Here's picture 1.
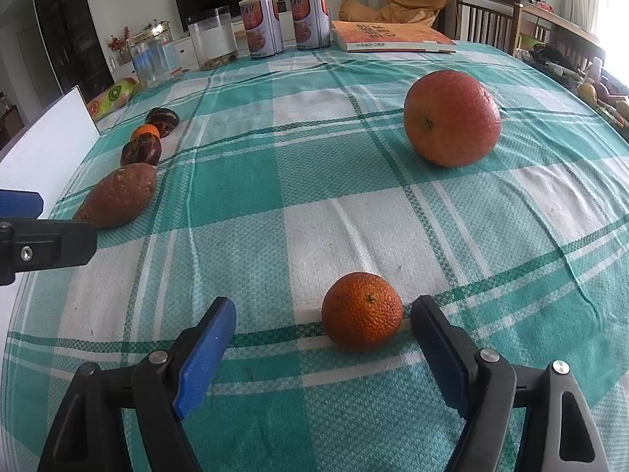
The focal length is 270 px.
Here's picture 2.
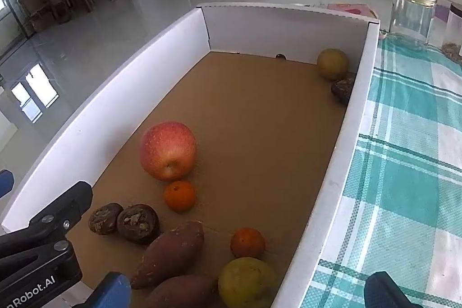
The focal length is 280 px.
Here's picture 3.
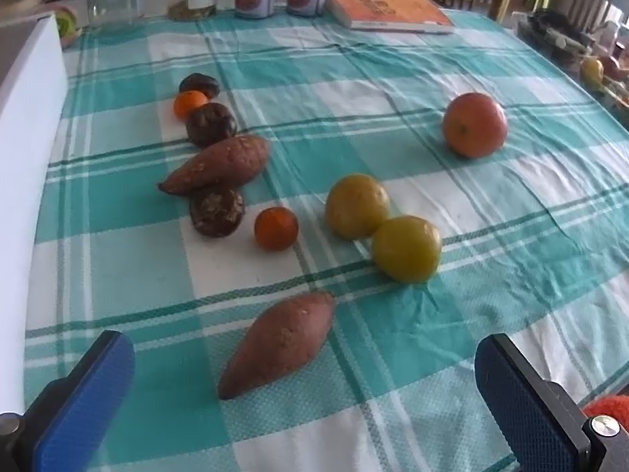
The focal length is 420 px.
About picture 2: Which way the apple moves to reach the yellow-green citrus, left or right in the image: right.
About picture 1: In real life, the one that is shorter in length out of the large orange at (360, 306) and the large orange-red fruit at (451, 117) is the large orange.
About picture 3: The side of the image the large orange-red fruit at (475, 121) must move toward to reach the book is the left.
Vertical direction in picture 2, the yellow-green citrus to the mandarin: up.
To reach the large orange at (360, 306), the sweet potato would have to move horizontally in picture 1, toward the right.
